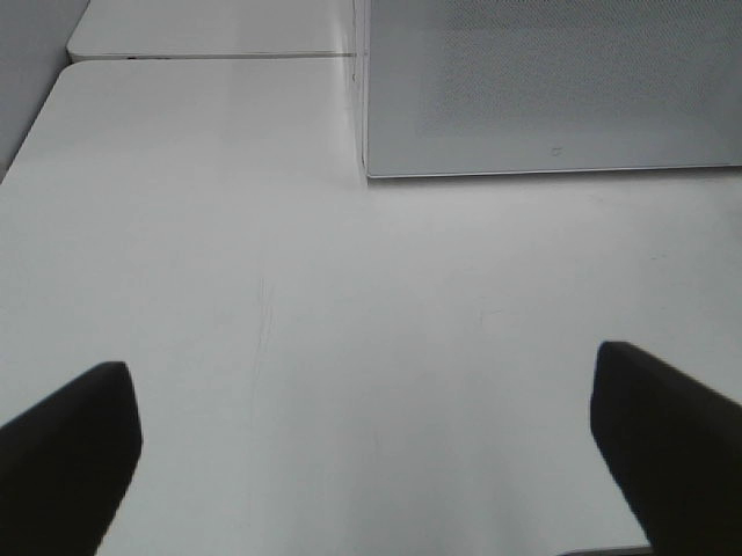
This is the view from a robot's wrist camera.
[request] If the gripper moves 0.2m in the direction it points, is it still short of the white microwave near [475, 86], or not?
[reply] yes
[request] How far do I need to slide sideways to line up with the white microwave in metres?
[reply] 0.090m to the right
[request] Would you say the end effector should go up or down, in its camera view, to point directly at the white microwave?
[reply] up
